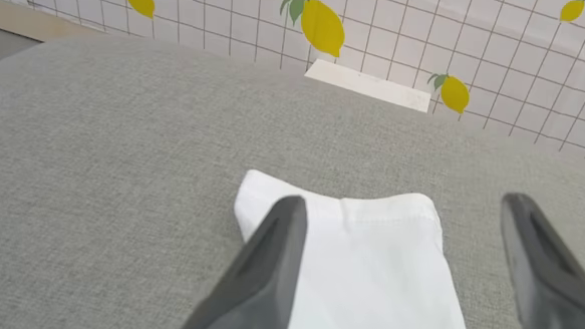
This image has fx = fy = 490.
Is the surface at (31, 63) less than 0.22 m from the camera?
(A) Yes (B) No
(B)
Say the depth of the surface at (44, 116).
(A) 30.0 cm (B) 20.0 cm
(A)
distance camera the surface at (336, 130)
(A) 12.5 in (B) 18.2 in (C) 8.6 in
(A)
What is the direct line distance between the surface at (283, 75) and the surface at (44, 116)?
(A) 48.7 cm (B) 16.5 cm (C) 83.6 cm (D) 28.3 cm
(B)
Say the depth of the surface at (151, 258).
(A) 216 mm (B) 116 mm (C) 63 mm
(A)
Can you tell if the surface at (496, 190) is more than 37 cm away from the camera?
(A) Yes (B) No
(B)
